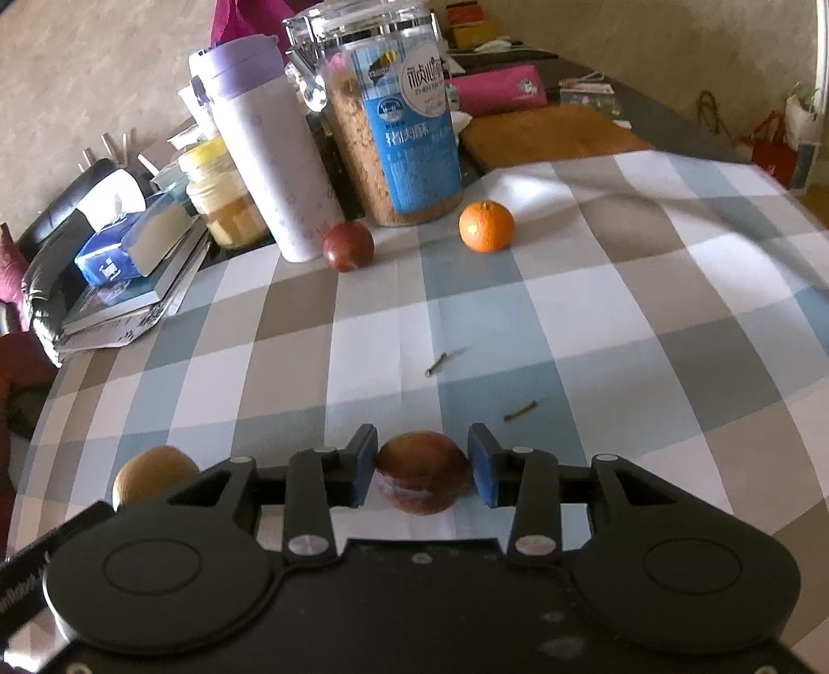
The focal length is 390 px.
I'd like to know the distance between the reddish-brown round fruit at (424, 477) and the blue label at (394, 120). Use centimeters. 22.6 centimetres.
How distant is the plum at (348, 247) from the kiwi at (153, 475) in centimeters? 19.4 centimetres.
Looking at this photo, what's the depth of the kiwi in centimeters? 15.4 centimetres.
